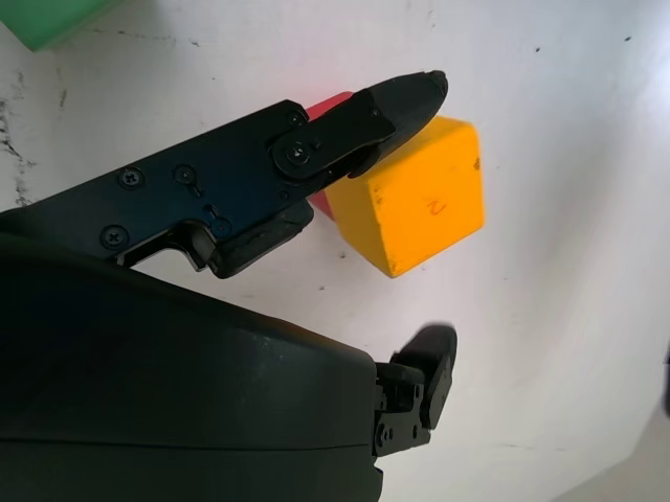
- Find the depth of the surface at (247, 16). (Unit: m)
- 0.186 metres
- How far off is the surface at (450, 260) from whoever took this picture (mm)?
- 318 millimetres
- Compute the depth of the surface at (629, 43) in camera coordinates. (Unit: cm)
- 30.5 centimetres
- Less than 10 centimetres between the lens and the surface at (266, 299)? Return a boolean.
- False
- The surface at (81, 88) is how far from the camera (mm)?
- 170 millimetres
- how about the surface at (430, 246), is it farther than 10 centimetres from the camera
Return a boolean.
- True
